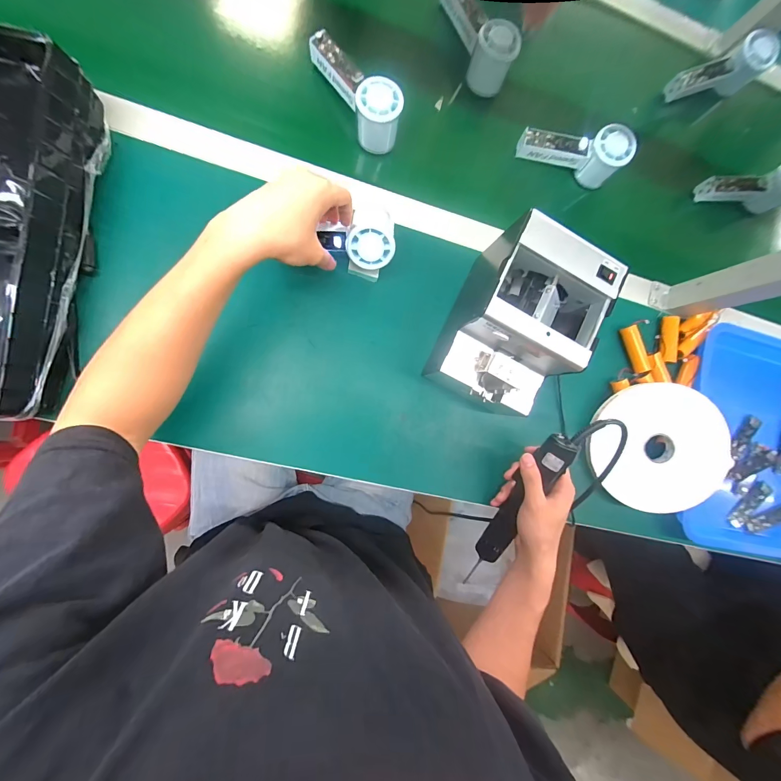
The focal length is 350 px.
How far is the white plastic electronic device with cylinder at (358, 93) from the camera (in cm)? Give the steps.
Edges: (321, 29), (391, 149)
Physical size ~ 17.9 cm
Apparent size = sqrt((391 - 321)**2 + (149 - 29)**2) = 139 px
Distance = focal length * physical size / apparent size = 350 * 17.9 / 139 = 45.1 cm
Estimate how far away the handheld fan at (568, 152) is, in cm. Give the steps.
Edges: (515, 156), (636, 150)
Physical size ~ 17.4 cm
Apparent size = sqrt((636 - 515)**2 + (156 - 150)**2) = 121 px
Distance = focal length * physical size / apparent size = 350 * 17.4 / 121 = 50.3 cm
